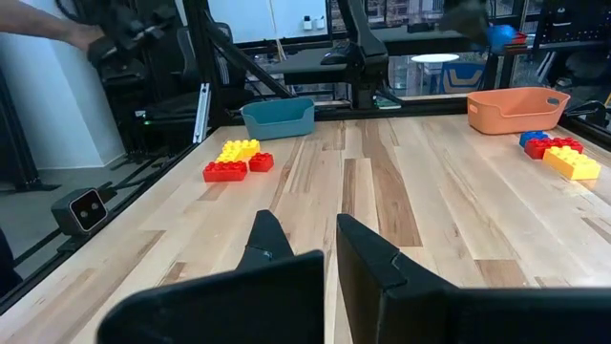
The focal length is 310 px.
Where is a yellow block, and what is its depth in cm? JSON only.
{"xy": [576, 166], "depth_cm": 40.9}
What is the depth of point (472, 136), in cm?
58.3
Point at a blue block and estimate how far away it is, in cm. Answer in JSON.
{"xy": [537, 134], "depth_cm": 51.0}
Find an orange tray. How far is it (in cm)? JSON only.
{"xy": [531, 116], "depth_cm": 55.1}
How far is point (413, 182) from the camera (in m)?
0.45
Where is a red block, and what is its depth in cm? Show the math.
Pixel: (262, 161)
Edges: (249, 162), (273, 162)
Size in pixels = 273 - 249 = 24 px
Physical size ~ 4.0 cm
Distance = focal length * physical size / size in pixels = 310 * 4.0 / 24 = 51.7 cm
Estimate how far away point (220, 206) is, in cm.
43.3
